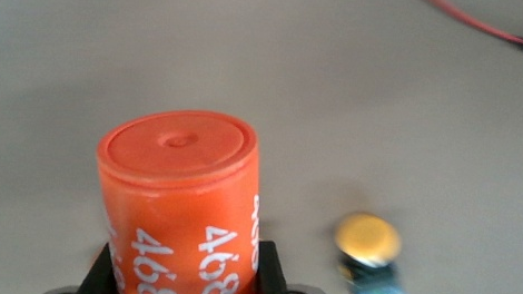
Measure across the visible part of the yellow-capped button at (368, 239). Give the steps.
Actual span ≈ 3.6 cm
Edges: (357, 261), (379, 218)
Span in pixels = √((379 - 357)² + (261 - 218)²) = 48 px
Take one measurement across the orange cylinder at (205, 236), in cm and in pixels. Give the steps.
Actual span ≈ 4.1 cm
Edges: (111, 238), (258, 235)
Span in pixels = √((258 - 111)² + (238 - 235)²) = 147 px
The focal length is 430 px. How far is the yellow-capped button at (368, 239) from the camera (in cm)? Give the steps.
Depth = focal length · actual span / span in pixels = 430 · 3.6 / 48 = 32.2 cm
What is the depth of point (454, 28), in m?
0.263
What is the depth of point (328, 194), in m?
0.317
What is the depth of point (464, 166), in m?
0.313
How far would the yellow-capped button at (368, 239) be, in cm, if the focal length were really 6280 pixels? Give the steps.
Depth = focal length · actual span / span in pixels = 6280 · 3.6 / 48 = 471.0 cm
